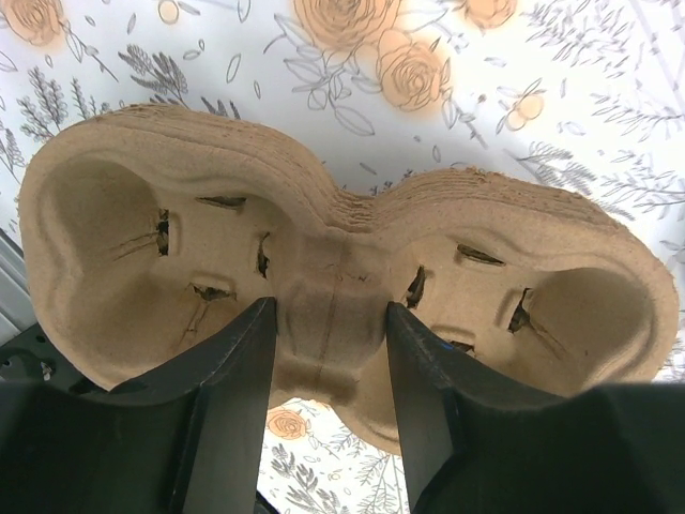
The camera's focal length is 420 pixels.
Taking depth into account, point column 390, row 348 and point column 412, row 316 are 0.6 inches apart.
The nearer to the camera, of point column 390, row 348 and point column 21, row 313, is point column 390, row 348.
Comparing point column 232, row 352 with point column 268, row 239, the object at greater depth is point column 268, row 239.
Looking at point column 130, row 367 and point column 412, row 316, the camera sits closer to point column 412, row 316.
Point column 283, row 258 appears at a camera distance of 6.0 inches.
